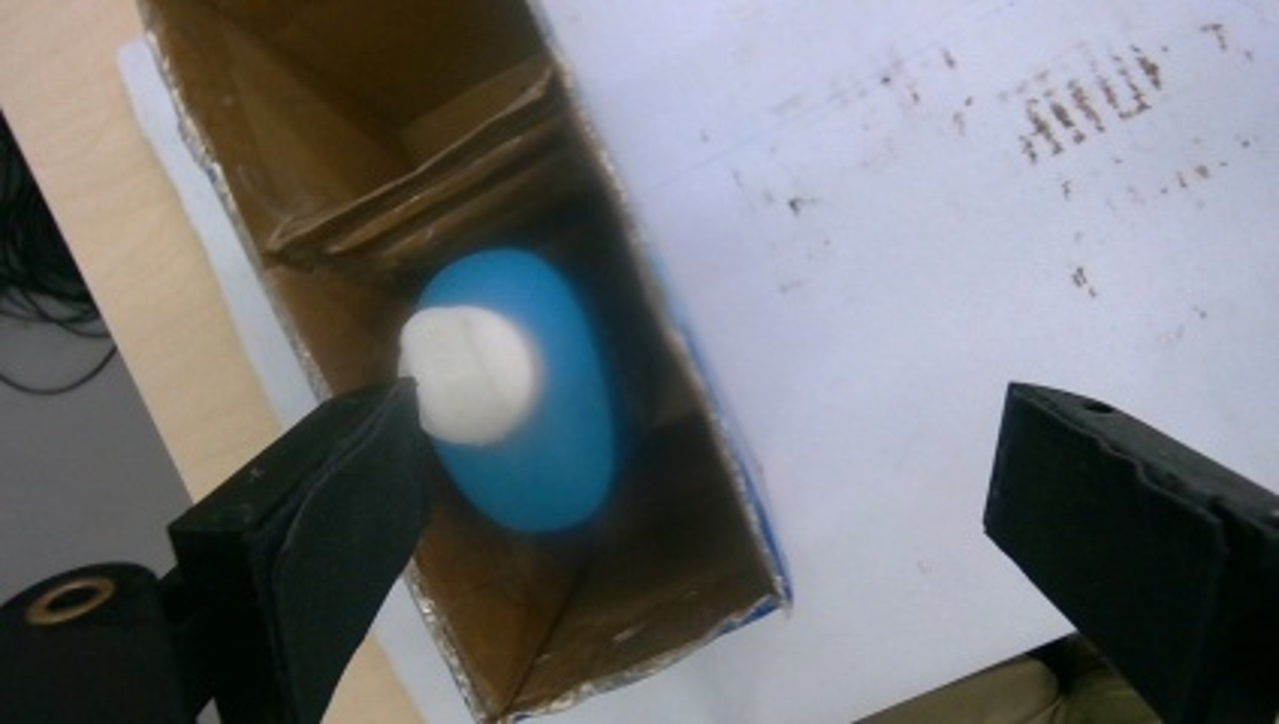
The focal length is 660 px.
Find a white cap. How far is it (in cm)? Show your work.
Pixel: (469, 354)
Opposite edges: (472, 306), (472, 444)
Span in pixels = 444 - 306 = 138 px
Physical span ≈ 3.3 cm
Distance from the camera = focal length · physical span / span in pixels = 660 · 3.3 / 138 = 15.8 cm
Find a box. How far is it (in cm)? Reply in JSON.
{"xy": [384, 122], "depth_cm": 32.6}
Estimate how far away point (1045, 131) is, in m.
0.32
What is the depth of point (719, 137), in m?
0.34
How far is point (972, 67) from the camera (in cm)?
32.3
